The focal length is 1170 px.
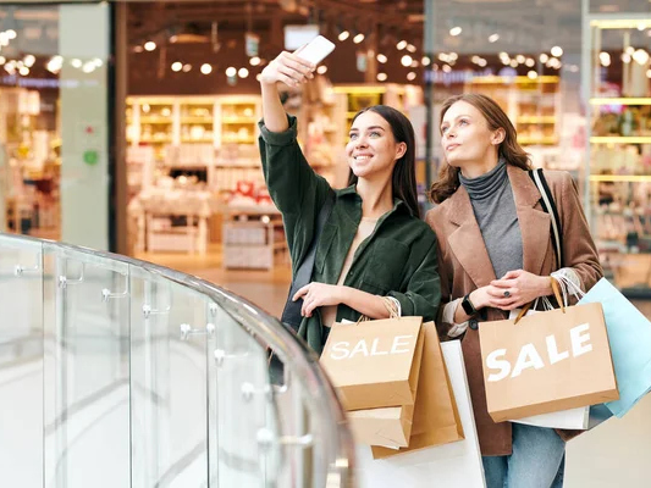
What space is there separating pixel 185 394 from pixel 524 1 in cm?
735

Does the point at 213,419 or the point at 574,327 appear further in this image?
the point at 213,419

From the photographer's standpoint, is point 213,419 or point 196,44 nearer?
point 213,419

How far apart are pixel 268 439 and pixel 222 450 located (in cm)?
98

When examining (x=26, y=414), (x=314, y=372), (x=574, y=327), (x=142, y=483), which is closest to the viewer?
(x=314, y=372)

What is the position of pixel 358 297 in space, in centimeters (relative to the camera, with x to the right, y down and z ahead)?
(7, 11, 244)

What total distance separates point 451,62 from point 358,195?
799 cm

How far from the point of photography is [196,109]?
51.2 feet

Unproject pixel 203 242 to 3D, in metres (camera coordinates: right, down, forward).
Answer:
(-1.58, -0.02, 15.13)

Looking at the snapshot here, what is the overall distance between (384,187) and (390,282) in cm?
23

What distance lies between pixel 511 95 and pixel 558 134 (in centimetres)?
56

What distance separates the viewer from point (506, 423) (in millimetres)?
2556

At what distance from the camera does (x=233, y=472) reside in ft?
8.81

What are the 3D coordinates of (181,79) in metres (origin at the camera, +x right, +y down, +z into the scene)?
(-1.90, -2.17, 15.38)

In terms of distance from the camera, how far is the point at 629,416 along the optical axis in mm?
5959

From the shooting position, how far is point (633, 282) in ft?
34.3

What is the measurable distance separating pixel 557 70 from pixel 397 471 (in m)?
8.33

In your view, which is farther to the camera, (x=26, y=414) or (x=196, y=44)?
(x=196, y=44)

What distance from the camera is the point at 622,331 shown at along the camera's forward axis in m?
2.43

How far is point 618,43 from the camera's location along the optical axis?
10252 millimetres

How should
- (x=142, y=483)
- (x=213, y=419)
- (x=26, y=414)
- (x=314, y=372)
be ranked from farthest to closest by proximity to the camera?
(x=26, y=414) > (x=142, y=483) > (x=213, y=419) > (x=314, y=372)

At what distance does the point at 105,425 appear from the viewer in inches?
208

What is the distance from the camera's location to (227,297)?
2.41 meters
